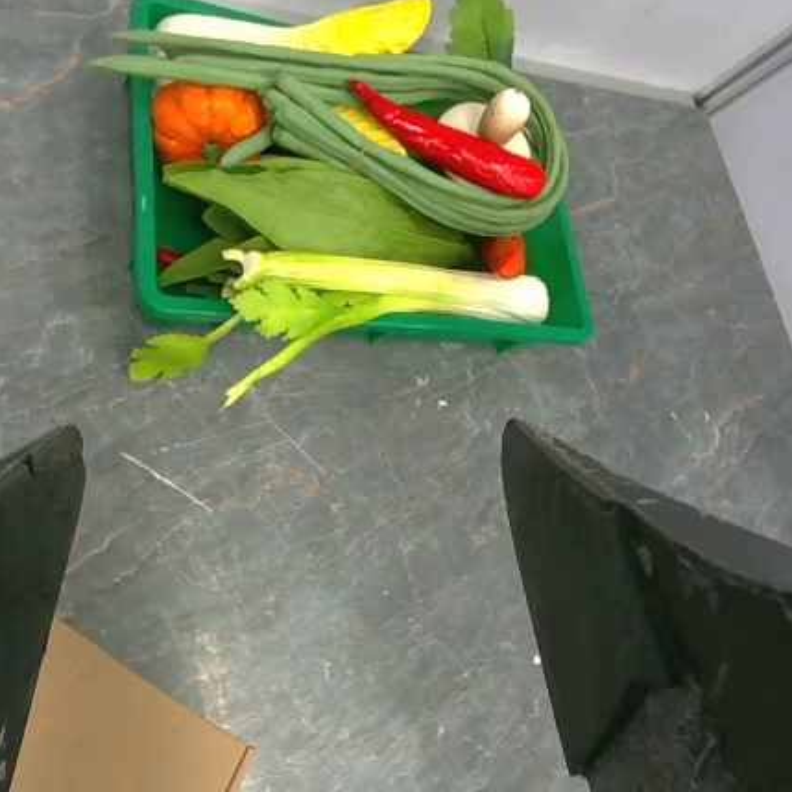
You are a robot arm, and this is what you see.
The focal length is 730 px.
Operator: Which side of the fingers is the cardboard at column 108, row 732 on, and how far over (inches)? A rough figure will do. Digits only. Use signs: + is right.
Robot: -4
